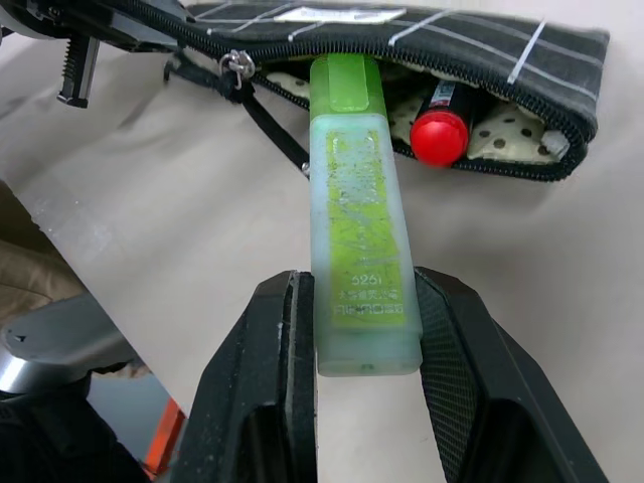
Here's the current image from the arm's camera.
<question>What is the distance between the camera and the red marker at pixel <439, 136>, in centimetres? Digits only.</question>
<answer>12.6</answer>
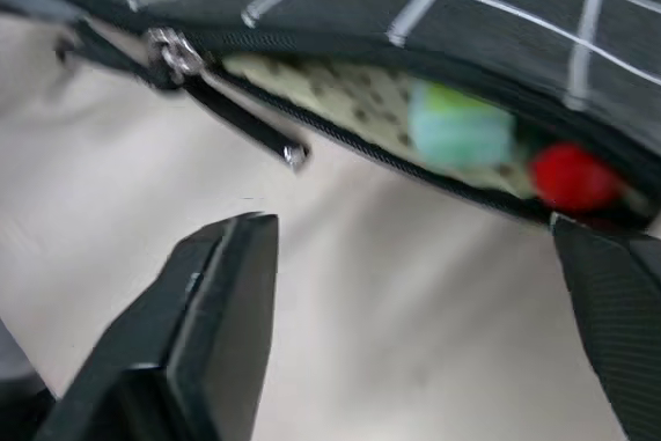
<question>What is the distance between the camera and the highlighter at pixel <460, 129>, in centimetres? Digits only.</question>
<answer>10.5</answer>
